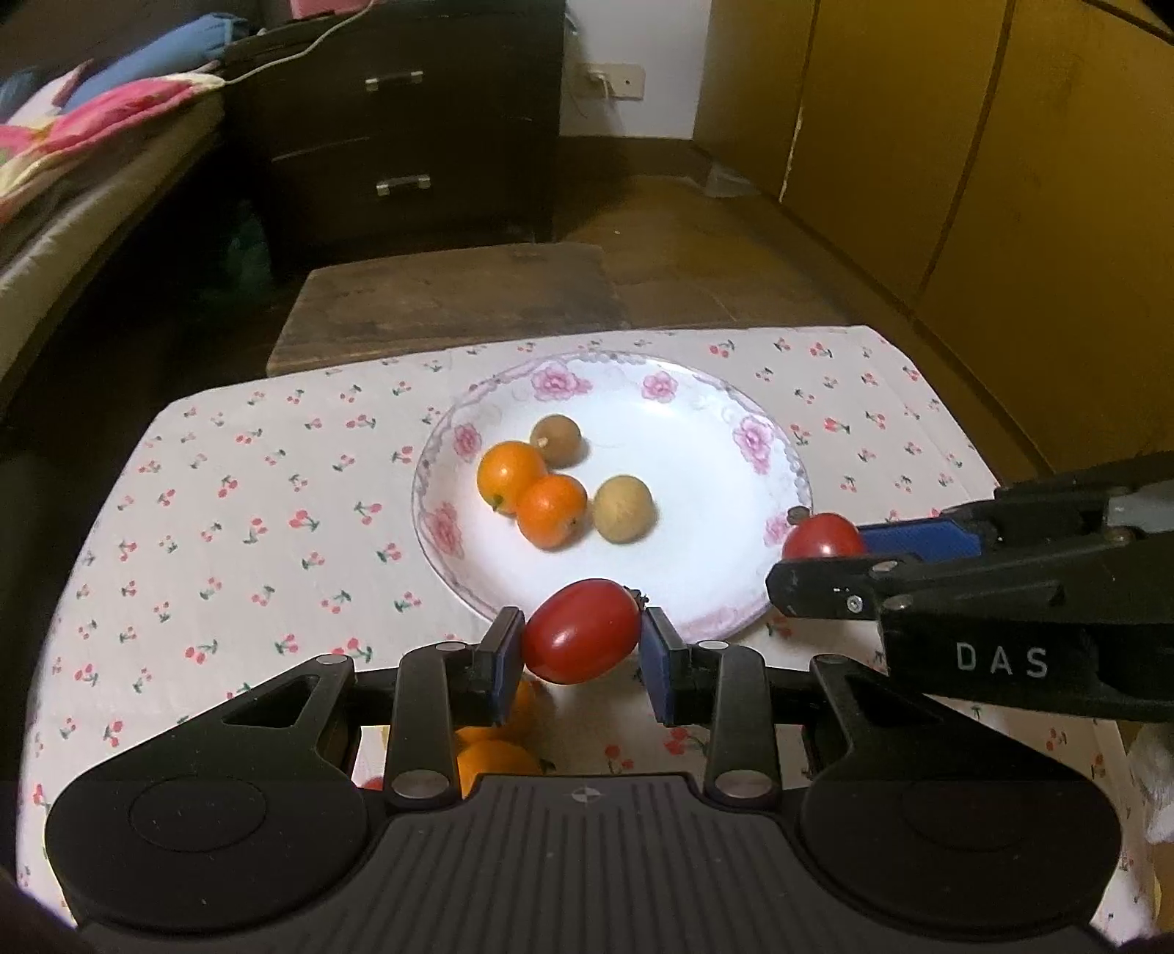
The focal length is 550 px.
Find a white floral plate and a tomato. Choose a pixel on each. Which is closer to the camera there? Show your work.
White floral plate: at (723, 475), depth ≈ 28.3 cm
Tomato: at (588, 624), depth ≈ 14.1 cm
Depths: 14.1 < 28.3
Closer: tomato
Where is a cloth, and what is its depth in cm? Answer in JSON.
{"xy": [250, 541], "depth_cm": 25.5}
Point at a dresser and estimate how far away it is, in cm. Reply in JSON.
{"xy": [413, 133], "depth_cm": 73.6}
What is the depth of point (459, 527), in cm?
24.9
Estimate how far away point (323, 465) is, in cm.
29.4
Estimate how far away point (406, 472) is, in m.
0.29
